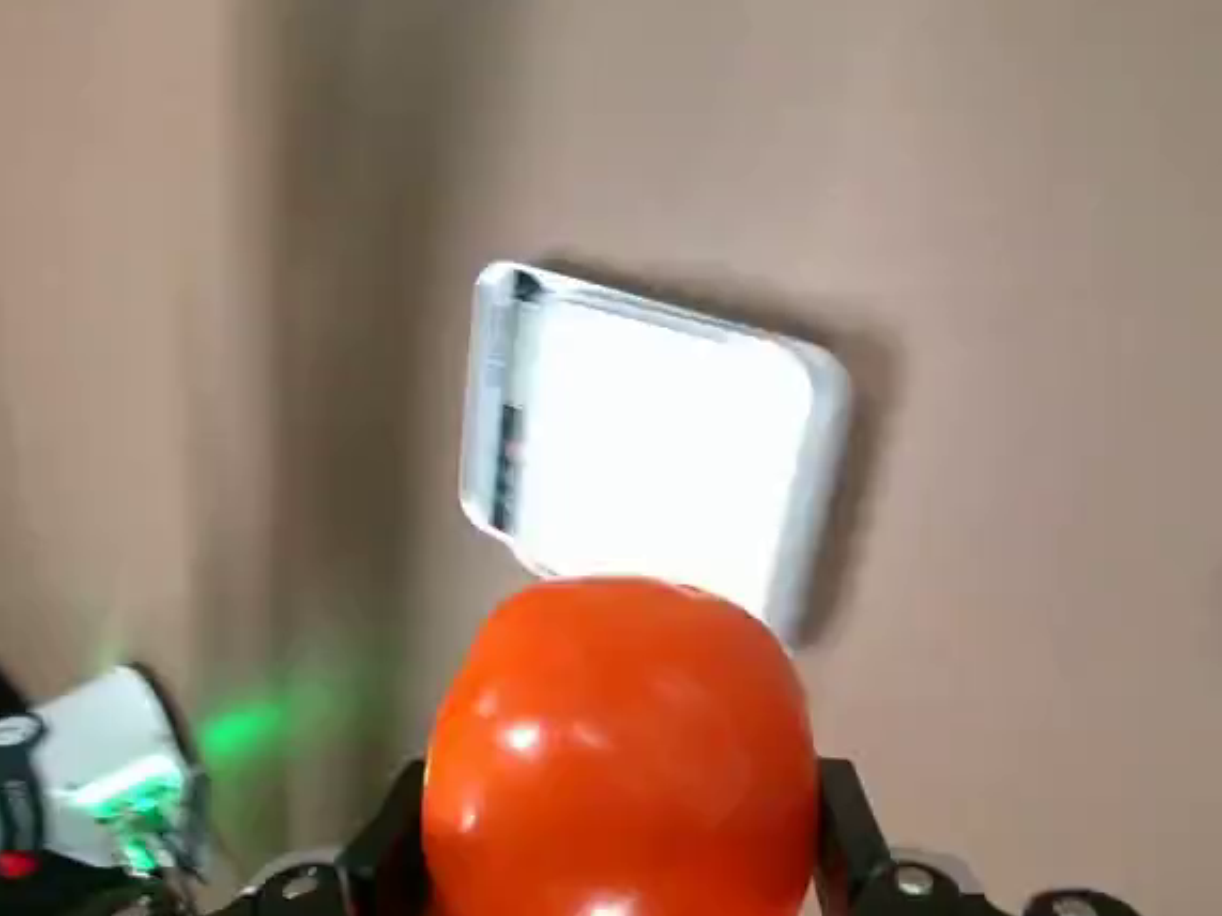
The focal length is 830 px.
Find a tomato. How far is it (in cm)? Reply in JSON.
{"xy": [625, 782], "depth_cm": 11.9}
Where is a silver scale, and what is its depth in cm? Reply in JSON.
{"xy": [645, 437], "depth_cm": 36.3}
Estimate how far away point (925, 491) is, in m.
0.330
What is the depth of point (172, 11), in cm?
55.9
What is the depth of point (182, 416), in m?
0.676
